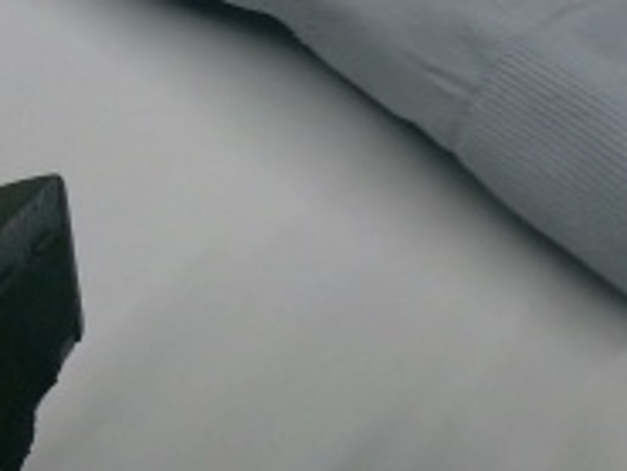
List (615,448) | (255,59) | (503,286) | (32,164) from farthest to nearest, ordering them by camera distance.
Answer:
(255,59) → (32,164) → (503,286) → (615,448)

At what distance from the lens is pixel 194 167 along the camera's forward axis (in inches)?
7.51

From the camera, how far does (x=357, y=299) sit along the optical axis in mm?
162

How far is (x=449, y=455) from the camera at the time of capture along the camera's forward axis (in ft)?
0.453

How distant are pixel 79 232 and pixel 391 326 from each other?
7.9 cm

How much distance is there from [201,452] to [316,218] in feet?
0.205

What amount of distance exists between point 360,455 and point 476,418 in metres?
0.024

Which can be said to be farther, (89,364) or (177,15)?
(177,15)

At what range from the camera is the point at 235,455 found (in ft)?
0.459

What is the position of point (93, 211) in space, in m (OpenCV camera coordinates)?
(-0.054, -0.006, 0.182)

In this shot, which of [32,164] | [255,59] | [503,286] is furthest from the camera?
[255,59]

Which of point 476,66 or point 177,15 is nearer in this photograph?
point 476,66

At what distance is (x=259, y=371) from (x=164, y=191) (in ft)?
0.191

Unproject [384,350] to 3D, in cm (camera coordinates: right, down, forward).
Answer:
(1.5, 2.4, 15.3)

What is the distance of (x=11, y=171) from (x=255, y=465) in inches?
4.17

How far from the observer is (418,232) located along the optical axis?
6.83 inches

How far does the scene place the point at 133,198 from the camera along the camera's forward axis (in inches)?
7.26

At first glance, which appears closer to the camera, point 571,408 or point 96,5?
point 571,408

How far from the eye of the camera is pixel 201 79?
8.41 inches

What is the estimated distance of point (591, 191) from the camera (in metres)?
0.146

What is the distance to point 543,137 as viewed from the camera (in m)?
0.151

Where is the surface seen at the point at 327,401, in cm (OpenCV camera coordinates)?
(0.3, 3.3, 14.7)

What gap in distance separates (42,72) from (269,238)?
0.096 metres
